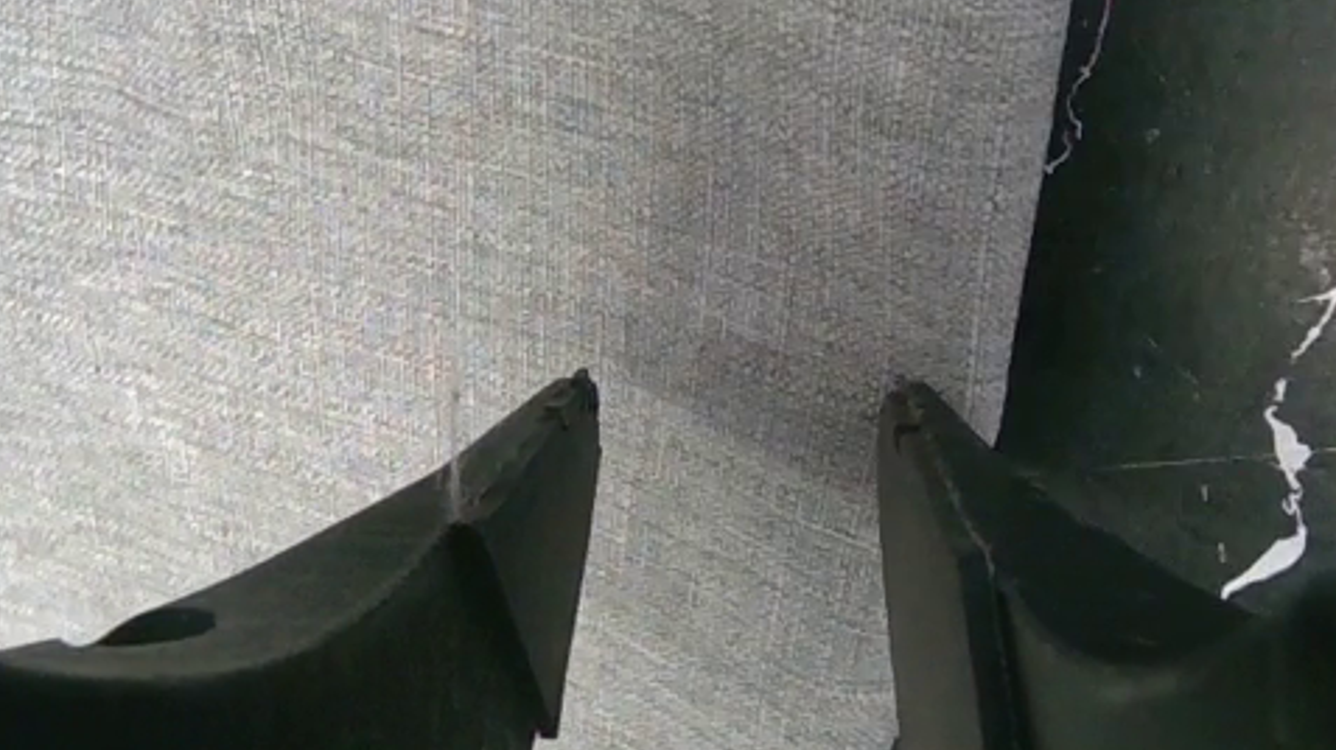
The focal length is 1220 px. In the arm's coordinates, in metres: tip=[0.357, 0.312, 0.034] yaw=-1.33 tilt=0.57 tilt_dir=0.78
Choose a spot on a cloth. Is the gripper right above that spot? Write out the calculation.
Cloth: at (323, 26)
Going straight down, the gripper lands at: (761, 361)
Offset right in the picture ≈ -0.059 m
Offset up in the picture ≈ 0.041 m
Picture right, in the arm's axes = (cos(yaw), sin(yaw)) = (cos(-1.33), sin(-1.33)) = (0.238, -0.971)
Picture up, in the arm's axes = (-sin(yaw), cos(yaw)) = (0.971, 0.238)
Move = offset right * picture right + offset up * picture up = -0.059 * (0.238, -0.971) + 0.041 * (0.971, 0.238) = (0.026, 0.067) m
Target = tip + move = (0.357, 0.312) + (0.026, 0.067) = (0.383, 0.379) m
Distance to move = sqrt(0.026^2 + 0.067^2) = 0.072 m
Lined up (within 0.02 m)? 0.072 >= 0.02, so no
